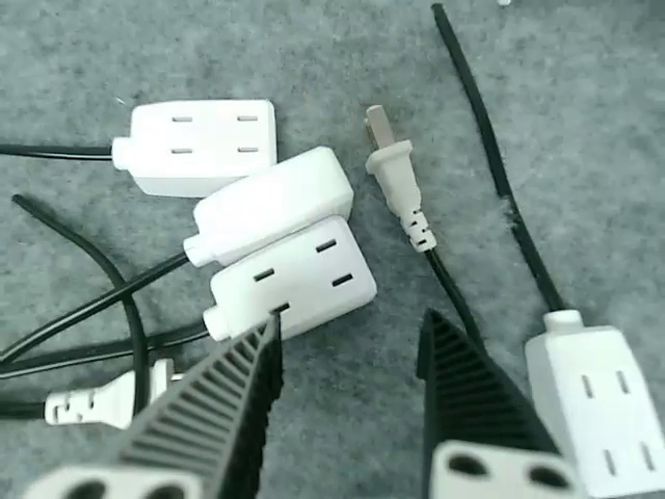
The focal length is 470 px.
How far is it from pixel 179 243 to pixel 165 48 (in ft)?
0.21

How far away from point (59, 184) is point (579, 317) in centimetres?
16.2

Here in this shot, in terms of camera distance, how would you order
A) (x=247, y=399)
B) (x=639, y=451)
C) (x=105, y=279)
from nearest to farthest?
(x=247, y=399), (x=639, y=451), (x=105, y=279)

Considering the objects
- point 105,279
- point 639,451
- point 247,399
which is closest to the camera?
point 247,399

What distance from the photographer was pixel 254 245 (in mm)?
131

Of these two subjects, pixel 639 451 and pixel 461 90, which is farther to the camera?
pixel 461 90

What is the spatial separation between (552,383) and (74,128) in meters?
0.16

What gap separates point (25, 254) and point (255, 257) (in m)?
0.07

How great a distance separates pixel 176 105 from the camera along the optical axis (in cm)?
13.5

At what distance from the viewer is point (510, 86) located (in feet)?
0.51

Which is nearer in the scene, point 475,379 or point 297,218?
point 475,379

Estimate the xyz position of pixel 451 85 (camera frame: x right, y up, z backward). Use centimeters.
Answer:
(4.2, 5.2, -15.6)

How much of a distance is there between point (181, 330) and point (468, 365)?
84mm

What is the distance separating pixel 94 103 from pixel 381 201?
0.317 ft

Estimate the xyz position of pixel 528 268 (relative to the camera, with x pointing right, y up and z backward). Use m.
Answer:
(0.064, -0.008, -0.149)

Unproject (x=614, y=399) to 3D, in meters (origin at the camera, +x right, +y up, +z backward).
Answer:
(0.076, -0.040, -0.123)

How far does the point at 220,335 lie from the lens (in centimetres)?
13.3

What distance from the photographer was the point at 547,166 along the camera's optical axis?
0.15 m

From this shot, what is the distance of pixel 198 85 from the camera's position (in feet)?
0.50

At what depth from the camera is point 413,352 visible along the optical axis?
0.14 metres

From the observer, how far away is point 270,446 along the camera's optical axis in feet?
0.45

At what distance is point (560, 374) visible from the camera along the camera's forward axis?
128mm

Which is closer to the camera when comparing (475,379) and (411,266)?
(475,379)
